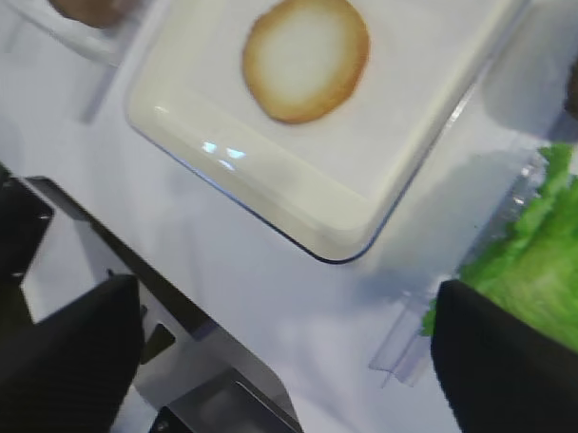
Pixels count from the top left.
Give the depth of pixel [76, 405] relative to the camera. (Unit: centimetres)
9.0 centimetres
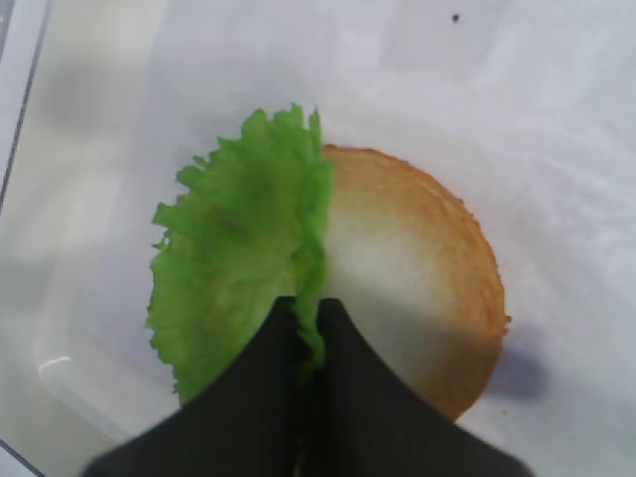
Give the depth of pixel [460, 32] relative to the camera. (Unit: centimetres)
14.4 centimetres
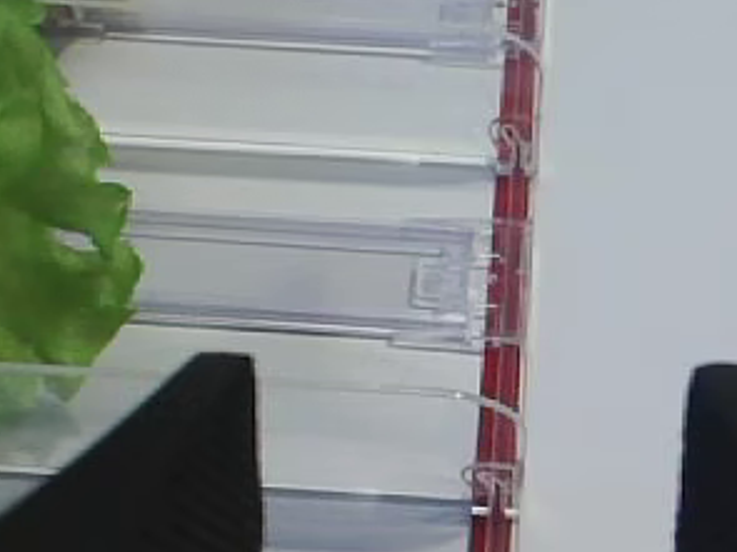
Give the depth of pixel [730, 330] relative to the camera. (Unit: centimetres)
32.6 centimetres
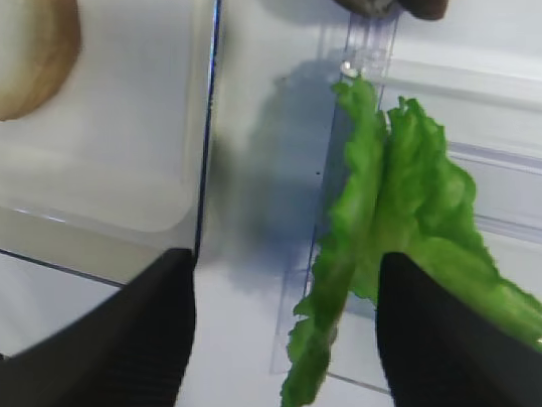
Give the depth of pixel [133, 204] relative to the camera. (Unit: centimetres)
25.3 centimetres
